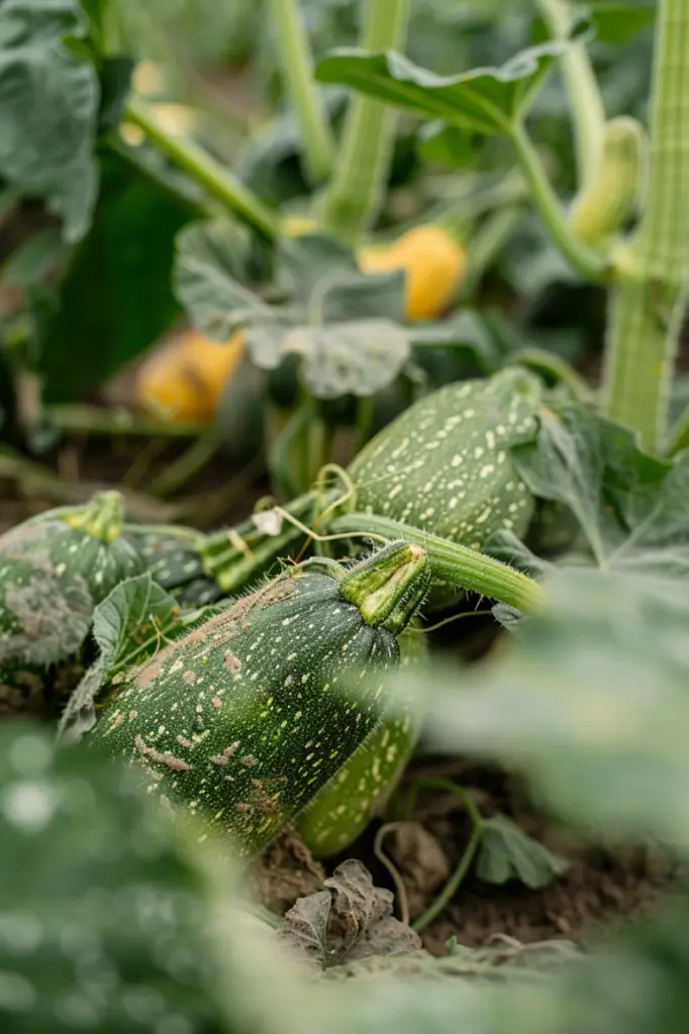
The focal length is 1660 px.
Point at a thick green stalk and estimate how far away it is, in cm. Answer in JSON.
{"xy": [451, 560], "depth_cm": 94.7}
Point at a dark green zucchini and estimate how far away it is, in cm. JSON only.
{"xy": [270, 692], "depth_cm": 92.7}
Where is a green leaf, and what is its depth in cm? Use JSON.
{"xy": [451, 91], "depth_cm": 114.7}
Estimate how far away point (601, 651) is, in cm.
66.9
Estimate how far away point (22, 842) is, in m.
0.684
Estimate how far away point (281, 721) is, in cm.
92.7
